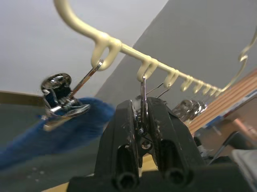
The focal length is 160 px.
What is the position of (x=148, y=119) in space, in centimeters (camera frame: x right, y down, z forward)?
(1.0, 1.3, 8.7)

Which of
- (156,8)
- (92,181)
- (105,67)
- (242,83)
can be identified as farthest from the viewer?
(156,8)

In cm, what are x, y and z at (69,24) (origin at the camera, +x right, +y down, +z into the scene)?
(-3.9, -4.7, 10.2)

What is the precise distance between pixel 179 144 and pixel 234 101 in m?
0.514

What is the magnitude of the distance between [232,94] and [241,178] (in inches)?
20.27

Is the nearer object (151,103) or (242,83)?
(151,103)

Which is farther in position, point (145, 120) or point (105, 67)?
point (105, 67)

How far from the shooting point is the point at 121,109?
0.290 feet

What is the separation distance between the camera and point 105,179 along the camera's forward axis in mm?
52

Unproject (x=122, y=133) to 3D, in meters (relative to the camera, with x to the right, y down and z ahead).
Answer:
(-0.003, 0.016, 0.068)

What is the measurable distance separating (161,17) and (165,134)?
104.6cm

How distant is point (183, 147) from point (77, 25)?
9.6 centimetres

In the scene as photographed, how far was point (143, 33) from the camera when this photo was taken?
103.0 cm

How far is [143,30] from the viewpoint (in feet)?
3.336

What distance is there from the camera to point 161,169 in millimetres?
66

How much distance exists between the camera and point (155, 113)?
0.079 m

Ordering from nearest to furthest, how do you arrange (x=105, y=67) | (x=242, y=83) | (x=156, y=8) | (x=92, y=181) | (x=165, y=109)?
(x=92, y=181) → (x=165, y=109) → (x=105, y=67) → (x=242, y=83) → (x=156, y=8)

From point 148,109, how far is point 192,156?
0.114ft

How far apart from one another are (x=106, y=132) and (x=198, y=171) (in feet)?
0.132

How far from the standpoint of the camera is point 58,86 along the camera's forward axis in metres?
0.140

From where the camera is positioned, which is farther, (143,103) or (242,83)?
(242,83)

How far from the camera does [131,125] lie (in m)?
0.074

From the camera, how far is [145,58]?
0.423ft
